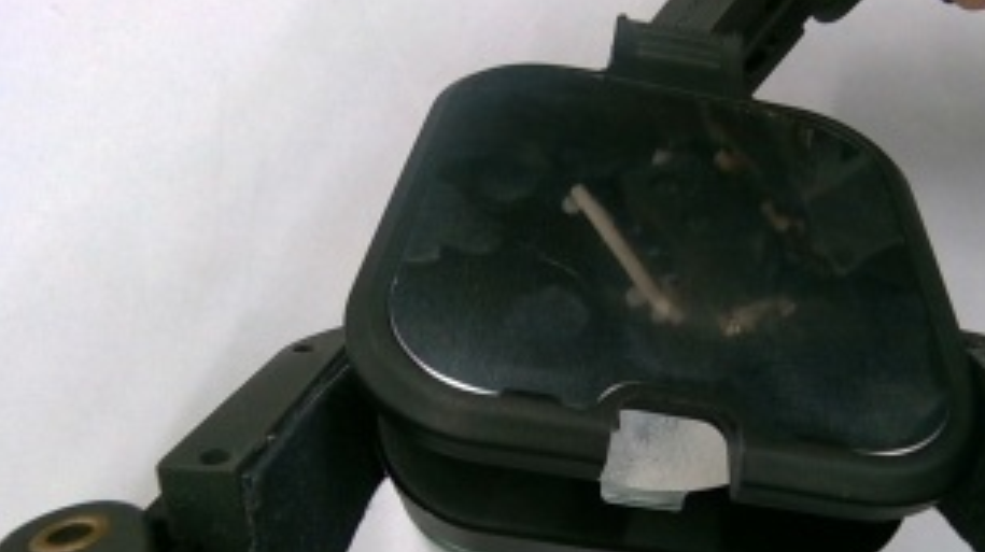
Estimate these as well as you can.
How wide must the gripper open to fit around the lid? Roughly is fine. Say it as you would aloud. Answer: Seven centimetres
Tell me the distance from the camera to the lid. Roughly is fine. Say it as you would aloud. Answer: Nine centimetres
